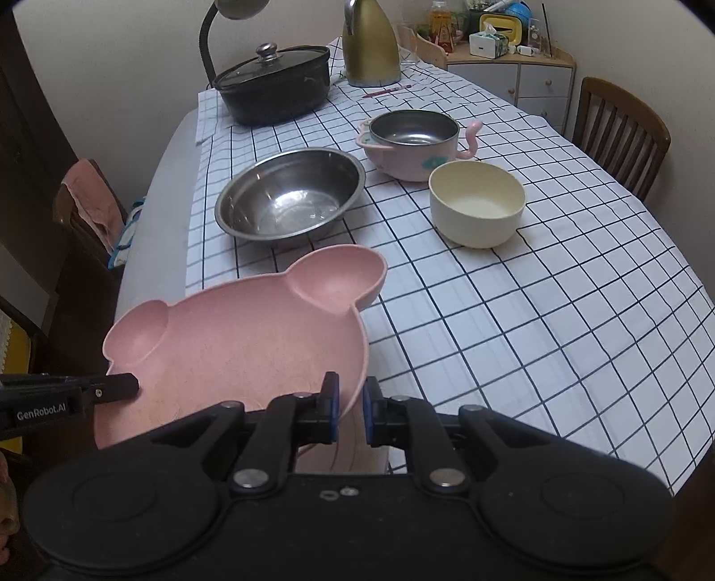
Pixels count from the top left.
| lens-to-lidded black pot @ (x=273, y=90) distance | 21.2 inches |
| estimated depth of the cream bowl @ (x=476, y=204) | 15.0 inches |
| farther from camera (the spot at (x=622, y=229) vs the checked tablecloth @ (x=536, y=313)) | The spot at (x=622, y=229) |
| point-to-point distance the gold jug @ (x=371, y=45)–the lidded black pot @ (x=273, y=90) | 11.0 inches |
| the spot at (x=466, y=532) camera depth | 1.7 inches |
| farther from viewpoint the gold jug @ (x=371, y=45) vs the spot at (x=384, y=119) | The gold jug @ (x=371, y=45) |
